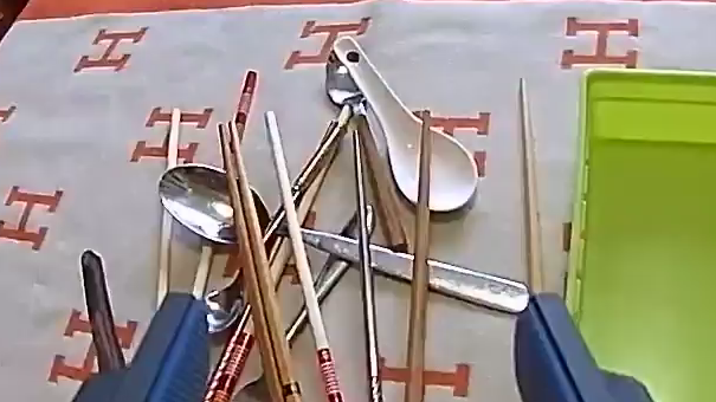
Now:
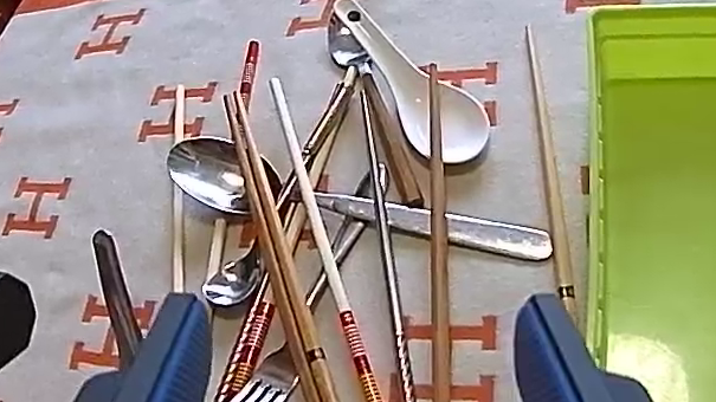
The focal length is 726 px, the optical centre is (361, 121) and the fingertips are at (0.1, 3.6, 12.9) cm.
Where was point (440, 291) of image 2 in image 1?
[417, 336]
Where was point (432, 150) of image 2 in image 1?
[419, 196]
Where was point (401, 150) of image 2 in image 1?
[389, 194]
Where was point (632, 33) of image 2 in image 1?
[624, 95]
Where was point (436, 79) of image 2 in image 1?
[428, 126]
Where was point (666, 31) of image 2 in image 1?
[658, 95]
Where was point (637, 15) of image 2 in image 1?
[630, 78]
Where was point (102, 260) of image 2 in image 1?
[88, 278]
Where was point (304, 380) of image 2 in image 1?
out of view
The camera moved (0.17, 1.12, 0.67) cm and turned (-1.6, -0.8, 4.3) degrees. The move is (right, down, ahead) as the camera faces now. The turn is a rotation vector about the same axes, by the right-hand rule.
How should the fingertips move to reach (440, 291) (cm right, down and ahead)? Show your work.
Match in image 1: (417, 336)
Lens distortion: too large to triangulate
Estimated depth ≈ 31.5 cm
Right of the camera ≈ 3.5 cm
Down from the camera ≈ 7.6 cm
From the fingertips = (right, down, depth) − fingertips = (3.5, 7.6, 31.5) − (0.1, 3.6, 12.9) = (3.4, 4.0, 18.6) cm
Between the fingers? no
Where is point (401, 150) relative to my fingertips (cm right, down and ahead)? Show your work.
Match in image 1: (389, 194)
Lens distortion: small
Corrected for the turn = (389, 194) rotated by (1.6, 0.8, -4.3) degrees = (404, 171)
Parallax in y = 171 − 150 = 21 px
Pixels from centre = 171 − 121 = 50 px
Depth = (focal length × move down − pixels from centre × move ahead) ÷ parallax = (726 × 1.12 − 50 × 0.67) ÷ 21 = (813.12 − 33.5) ÷ 21 = 779.62 ÷ 21 = 37.1 cm
Right of the camera = (x − centre x) × depth ÷ focal length = (401 − 361) × 37.1 ÷ 726 = 2.0 cm
Down from the camera = (y − centre y) × depth ÷ focal length = (150 − 121) × 37.1 ÷ 726 = 1.5 cm
From the fingertips = (right, down, depth) − fingertips = (2.0, 1.5, 37.1) − (0.1, 3.6, 12.9) = (1.9, -2.1, 24.2) cm
Between the fingers? no
